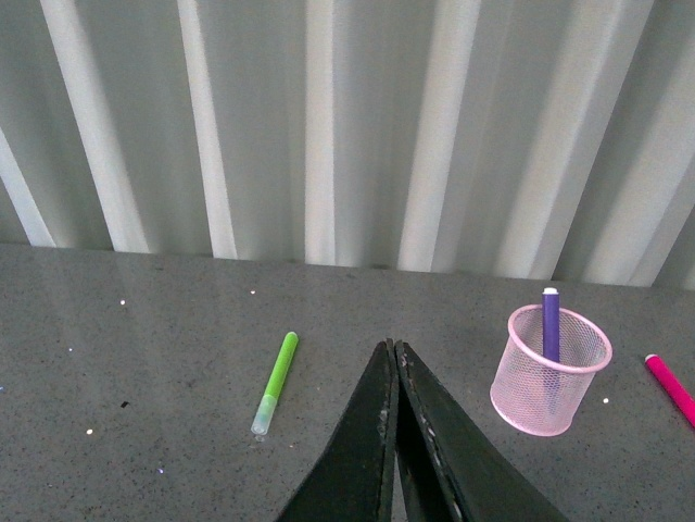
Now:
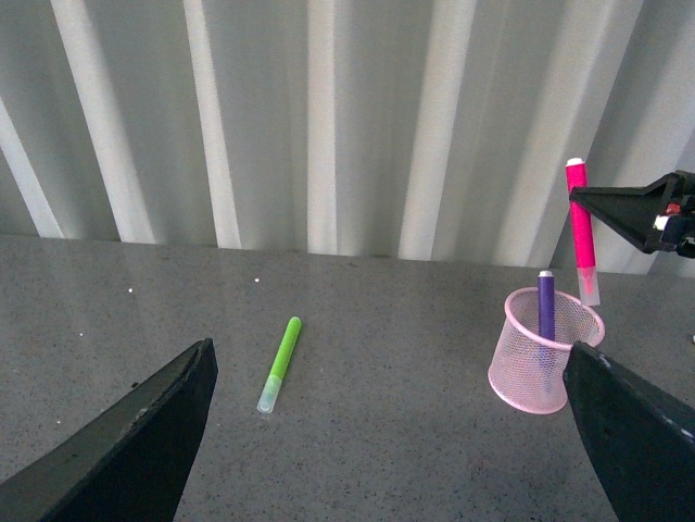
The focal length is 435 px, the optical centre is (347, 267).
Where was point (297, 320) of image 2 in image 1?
[293, 335]
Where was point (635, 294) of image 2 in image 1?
[640, 307]
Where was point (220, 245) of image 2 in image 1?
[216, 255]
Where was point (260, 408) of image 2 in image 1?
[254, 429]
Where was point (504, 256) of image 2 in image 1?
[506, 267]
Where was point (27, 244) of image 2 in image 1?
[17, 252]
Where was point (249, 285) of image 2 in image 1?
[244, 297]
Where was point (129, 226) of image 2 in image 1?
[123, 235]
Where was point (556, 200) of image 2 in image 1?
[560, 211]
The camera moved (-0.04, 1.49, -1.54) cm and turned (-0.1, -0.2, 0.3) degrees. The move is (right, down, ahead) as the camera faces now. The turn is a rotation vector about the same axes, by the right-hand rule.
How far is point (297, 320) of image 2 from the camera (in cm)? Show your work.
Same point in image 1: (293, 335)
Lens distortion: small
Without the rotation = (293, 335) rotated by (0.1, 0.2, -0.3) degrees = (295, 334)
Disparity in y = 334 - 320 = 14 px
Pixels from centre = 334 - 267 = 67 px
Depth = (focal length × move down - pixels from centre × move ahead) / disparity = (435 × 1.49 - 67 × (-1.54)) / 14 = (648.15 - (-103.18)) / 14 = 751.33 / 14 = 53.7 cm
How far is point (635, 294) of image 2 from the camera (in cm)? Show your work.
Same point in image 1: (640, 307)
Lens distortion: small
Without the rotation = (640, 307) rotated by (0.1, 0.2, -0.3) degrees = (642, 305)
Disparity in y = 305 - 294 = 11 px
Pixels from centre = 305 - 267 = 38 px
Depth = (focal length × move down - pixels from centre × move ahead) / disparity = (435 × 1.49 - 38 × (-1.54)) / 11 = (648.15 - (-58.52)) / 11 = 706.67 / 11 = 64.2 cm
